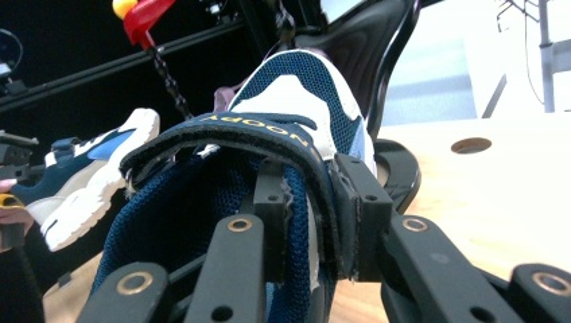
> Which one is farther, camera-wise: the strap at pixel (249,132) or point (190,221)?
point (190,221)
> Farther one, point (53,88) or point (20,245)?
point (53,88)
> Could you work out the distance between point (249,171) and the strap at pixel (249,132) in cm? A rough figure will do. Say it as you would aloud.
four centimetres
